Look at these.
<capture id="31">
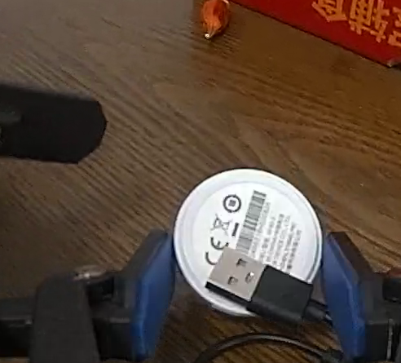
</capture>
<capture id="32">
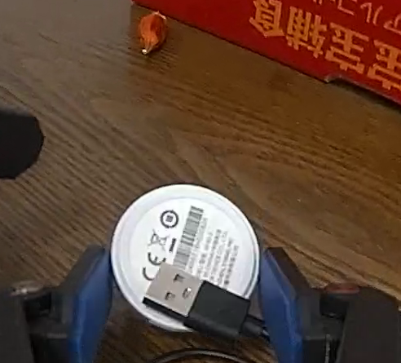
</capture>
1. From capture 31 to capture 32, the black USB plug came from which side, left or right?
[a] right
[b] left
a
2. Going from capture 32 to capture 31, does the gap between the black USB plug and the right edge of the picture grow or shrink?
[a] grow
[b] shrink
b
